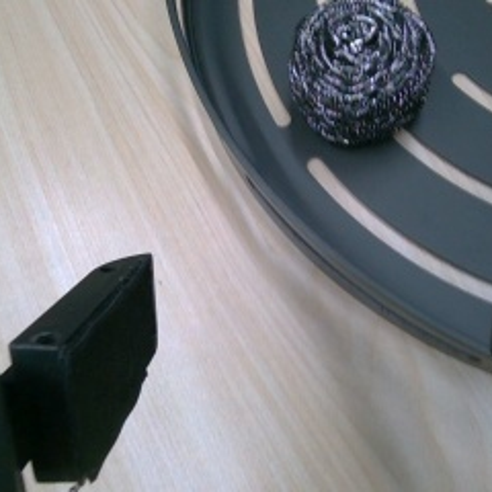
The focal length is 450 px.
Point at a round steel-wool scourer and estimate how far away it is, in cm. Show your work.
Position in the image: (363, 46)
Edges: (290, 72), (429, 72)
Apparent size = 429 - 290 = 139 px
Actual size: about 5.5 cm
Depth = focal length * actual size / apparent size = 450 * 5.5 / 139 = 17.8 cm
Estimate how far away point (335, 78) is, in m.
0.169
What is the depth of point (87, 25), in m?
0.233
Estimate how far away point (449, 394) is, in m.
0.174
